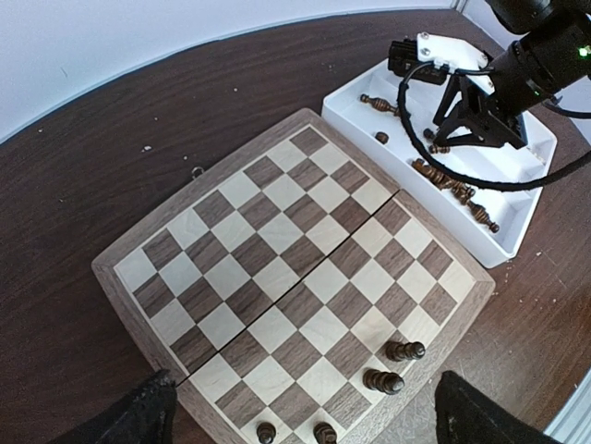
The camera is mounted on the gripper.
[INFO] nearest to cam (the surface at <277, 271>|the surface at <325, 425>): The surface at <325, 425>.
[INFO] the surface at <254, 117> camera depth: 0.361 meters.
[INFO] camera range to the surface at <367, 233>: 0.284 meters.
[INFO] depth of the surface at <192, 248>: 0.265 meters.
